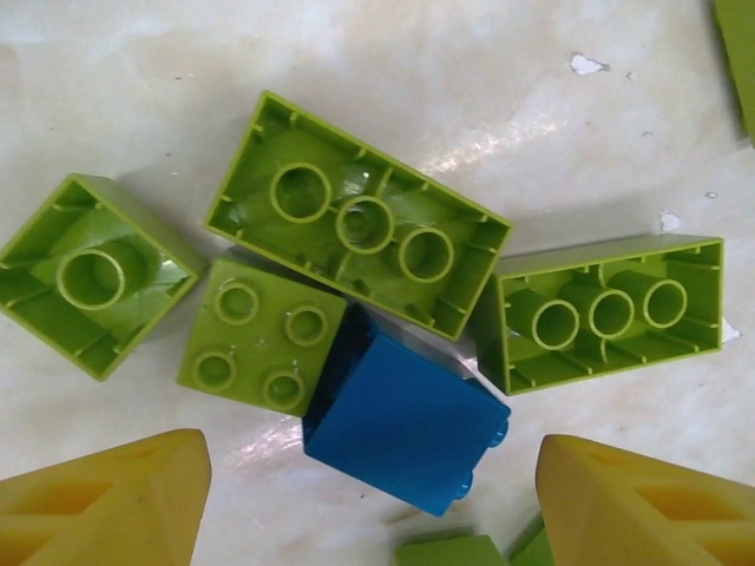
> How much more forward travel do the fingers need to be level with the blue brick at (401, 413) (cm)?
1.2cm
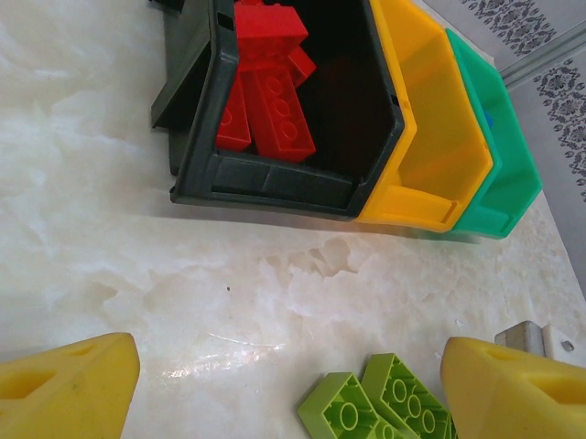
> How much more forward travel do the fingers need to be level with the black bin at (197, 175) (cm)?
8.1cm
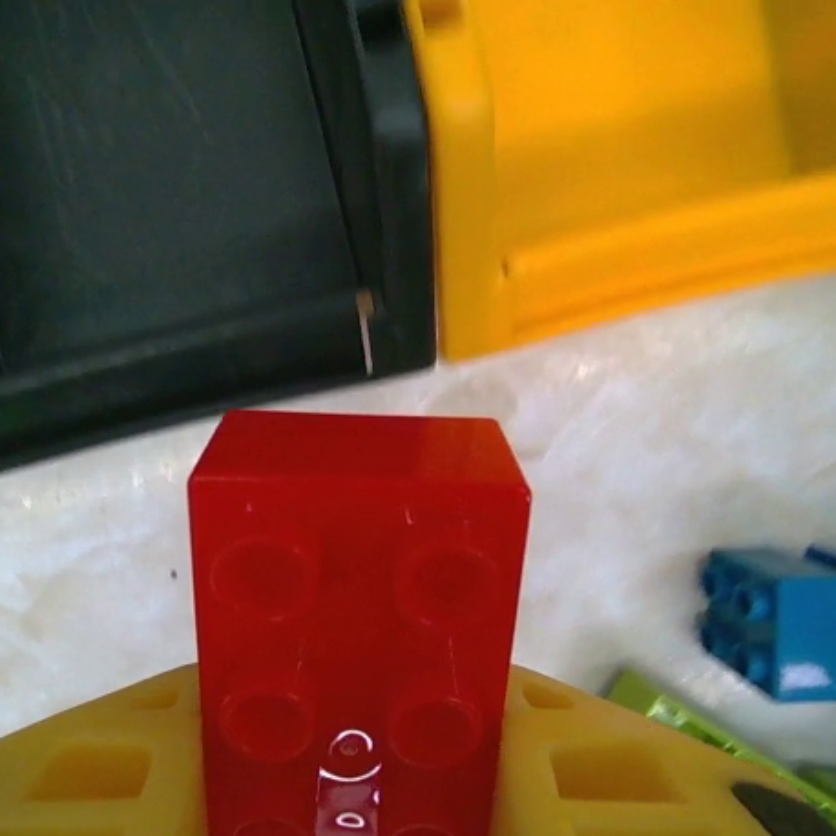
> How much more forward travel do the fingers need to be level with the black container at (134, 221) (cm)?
12.6cm
